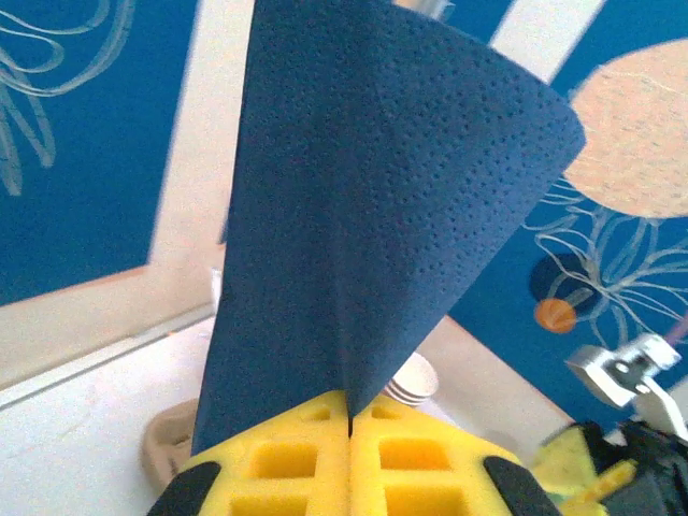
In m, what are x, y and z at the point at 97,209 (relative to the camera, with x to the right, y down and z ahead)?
(-0.284, -0.055, 0.482)

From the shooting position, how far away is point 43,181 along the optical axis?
1.357 ft

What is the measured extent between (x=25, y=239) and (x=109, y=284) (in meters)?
0.144

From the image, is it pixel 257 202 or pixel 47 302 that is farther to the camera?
pixel 47 302

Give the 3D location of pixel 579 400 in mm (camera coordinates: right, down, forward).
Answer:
(401, 244, 713)

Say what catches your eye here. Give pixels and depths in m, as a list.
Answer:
- napkin [376, 194]: 0.073 m

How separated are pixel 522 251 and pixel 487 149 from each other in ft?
2.299

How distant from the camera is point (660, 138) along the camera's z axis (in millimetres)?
570

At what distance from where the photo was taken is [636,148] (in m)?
0.589

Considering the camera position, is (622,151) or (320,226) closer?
(320,226)

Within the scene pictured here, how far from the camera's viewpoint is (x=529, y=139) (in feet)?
0.219

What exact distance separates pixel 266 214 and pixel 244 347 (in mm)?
38

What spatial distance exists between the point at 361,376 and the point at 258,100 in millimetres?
58

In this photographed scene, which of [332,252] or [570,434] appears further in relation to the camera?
[570,434]

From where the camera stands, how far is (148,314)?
26.79 inches

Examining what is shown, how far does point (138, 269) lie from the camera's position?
59.5cm

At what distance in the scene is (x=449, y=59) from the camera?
0.218 ft

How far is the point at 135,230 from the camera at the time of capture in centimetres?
54.8
